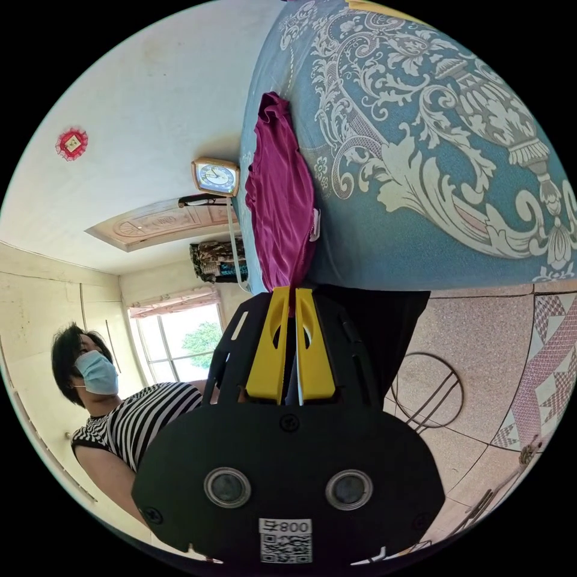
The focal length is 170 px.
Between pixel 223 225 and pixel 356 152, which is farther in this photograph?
pixel 223 225

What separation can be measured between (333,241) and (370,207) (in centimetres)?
9.5

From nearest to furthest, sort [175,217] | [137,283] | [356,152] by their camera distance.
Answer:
[356,152] < [175,217] < [137,283]

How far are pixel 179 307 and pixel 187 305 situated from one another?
0.216m

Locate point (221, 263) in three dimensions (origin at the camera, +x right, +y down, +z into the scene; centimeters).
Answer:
(-106.6, -52.5, 262.2)

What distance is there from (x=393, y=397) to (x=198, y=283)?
12.279 feet

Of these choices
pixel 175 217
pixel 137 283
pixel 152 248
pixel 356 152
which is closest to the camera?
pixel 356 152

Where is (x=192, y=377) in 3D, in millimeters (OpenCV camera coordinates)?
(-2347, 2023, 3525)

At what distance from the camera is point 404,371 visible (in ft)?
2.789

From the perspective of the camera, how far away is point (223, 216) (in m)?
2.090

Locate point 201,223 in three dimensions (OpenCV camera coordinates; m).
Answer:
(-1.253, -1.049, 2.165)

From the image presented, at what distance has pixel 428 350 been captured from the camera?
2.206ft

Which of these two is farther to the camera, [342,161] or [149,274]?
[149,274]

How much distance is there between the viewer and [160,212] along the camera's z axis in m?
1.486

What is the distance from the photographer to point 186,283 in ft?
10.859

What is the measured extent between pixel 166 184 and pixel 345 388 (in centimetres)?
169.5

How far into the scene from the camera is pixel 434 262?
0.399 ft

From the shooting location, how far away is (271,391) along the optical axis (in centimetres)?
6.1

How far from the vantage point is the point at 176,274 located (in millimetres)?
3254

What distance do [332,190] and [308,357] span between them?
0.839 feet

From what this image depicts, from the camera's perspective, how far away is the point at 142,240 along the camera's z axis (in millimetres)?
2006

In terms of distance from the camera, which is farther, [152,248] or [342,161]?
[152,248]

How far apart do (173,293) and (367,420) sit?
4093mm
